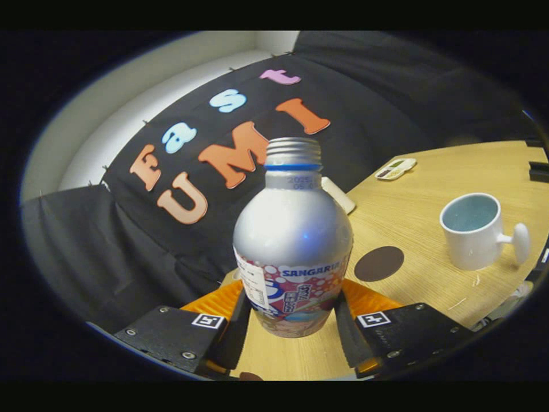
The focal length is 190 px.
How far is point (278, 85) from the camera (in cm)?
65.7
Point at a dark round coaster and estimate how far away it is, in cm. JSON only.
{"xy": [381, 261], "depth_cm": 24.6}
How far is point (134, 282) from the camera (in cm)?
65.5
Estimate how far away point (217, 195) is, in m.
0.81
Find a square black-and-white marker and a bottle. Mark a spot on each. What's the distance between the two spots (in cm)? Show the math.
Square black-and-white marker: at (371, 319), depth: about 6.7 cm
Bottle: at (293, 232), depth: about 7.5 cm
Offset across the image: about 6.1 cm
Depth offset = 7.5 - 6.7 = 0.8 cm
Distance = sqrt(offset across the image^2 + depth offset^2) = sqrt(6.1^2 + 0.8^2) = 6.2 cm
